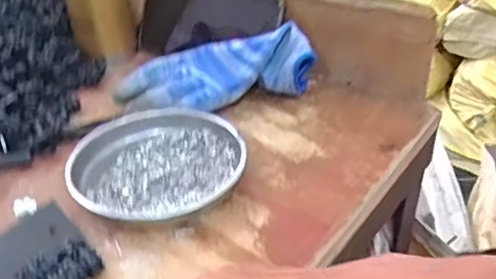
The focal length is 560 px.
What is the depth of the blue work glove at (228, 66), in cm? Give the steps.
Edge pixels: (119, 102), (313, 50)
Real span ≈ 17.4 cm
Span in the image = sqrt((313 - 119)^2 + (102 - 50)^2) = 201 px
Distance = focal length * real span / span in the image = 560 * 17.4 / 201 = 48.5 cm
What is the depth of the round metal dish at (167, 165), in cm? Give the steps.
Edge pixels: (64, 178), (247, 150)
Real span ≈ 13.9 cm
Span in the image = sqrt((247 - 64)^2 + (178 - 150)^2) = 185 px
Distance = focal length * real span / span in the image = 560 * 13.9 / 185 = 42.1 cm
